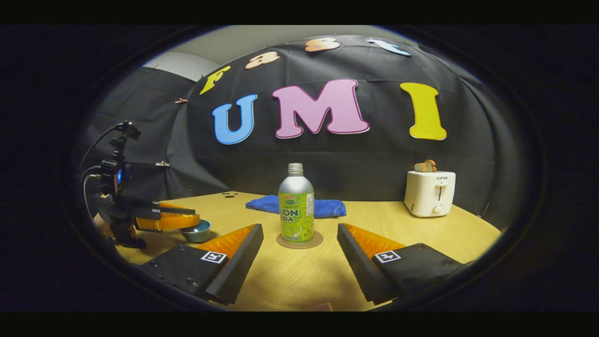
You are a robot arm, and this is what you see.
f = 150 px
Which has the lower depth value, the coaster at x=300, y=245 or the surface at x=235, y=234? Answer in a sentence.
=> Comparing how far the coaster at x=300, y=245 and the surface at x=235, y=234 are from the camera, the nearer is the surface at x=235, y=234.
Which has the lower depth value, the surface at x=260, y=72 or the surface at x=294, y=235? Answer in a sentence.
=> Comparing how far the surface at x=260, y=72 and the surface at x=294, y=235 are from the camera, the nearer is the surface at x=294, y=235.
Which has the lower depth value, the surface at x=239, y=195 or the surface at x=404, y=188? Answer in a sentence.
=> Comparing how far the surface at x=239, y=195 and the surface at x=404, y=188 are from the camera, the nearer is the surface at x=404, y=188.
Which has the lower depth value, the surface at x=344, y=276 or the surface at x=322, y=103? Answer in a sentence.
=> Comparing how far the surface at x=344, y=276 and the surface at x=322, y=103 are from the camera, the nearer is the surface at x=344, y=276.
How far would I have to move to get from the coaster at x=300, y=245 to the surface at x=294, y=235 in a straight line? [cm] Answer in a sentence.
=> The straight-line distance between the coaster at x=300, y=245 and the surface at x=294, y=235 is 3.0 centimeters.
